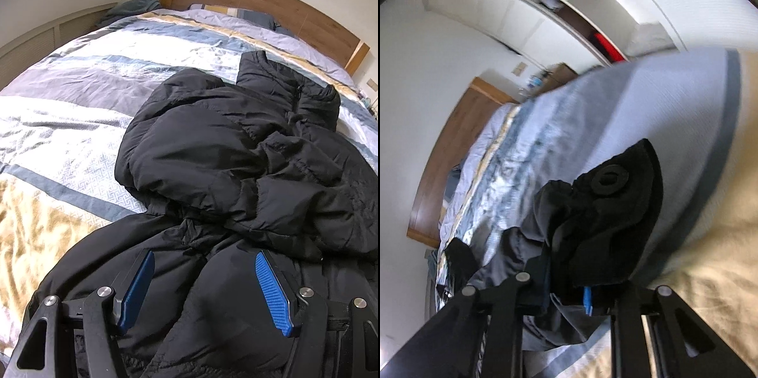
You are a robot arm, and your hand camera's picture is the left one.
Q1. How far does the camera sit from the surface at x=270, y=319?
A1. 0.126 metres

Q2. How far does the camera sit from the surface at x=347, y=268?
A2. 0.174 metres

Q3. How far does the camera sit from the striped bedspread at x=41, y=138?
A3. 0.258 metres

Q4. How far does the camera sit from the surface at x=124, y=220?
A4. 0.178 metres

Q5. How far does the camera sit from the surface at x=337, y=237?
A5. 0.157 metres

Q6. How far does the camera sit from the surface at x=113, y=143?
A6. 0.274 metres

